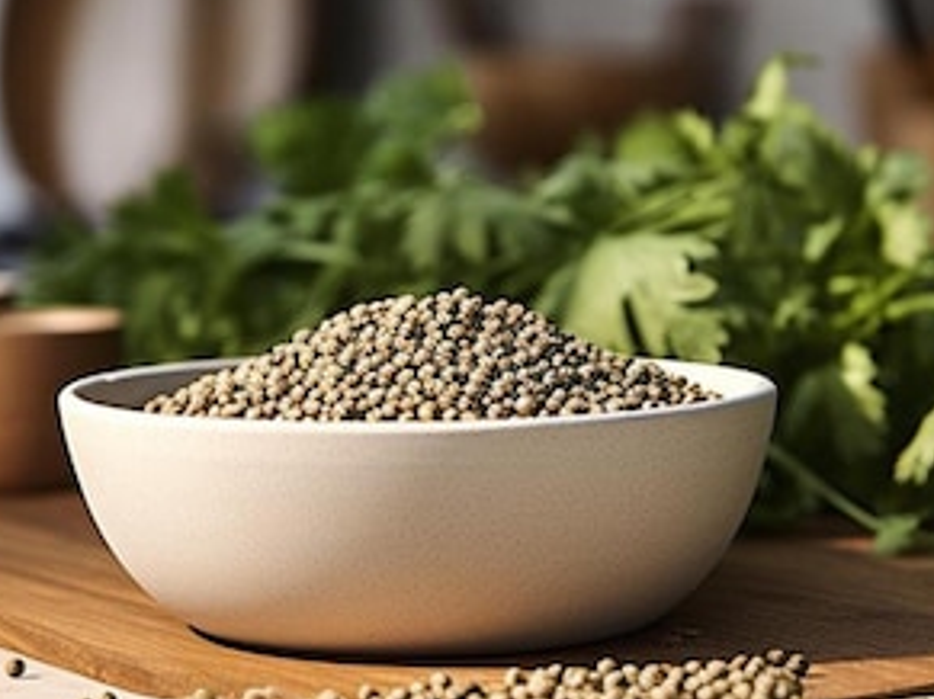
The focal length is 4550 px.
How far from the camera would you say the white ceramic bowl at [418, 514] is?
91.7 cm
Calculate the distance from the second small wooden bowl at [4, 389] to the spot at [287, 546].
22.7 cm
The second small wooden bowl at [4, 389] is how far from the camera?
113.3 cm
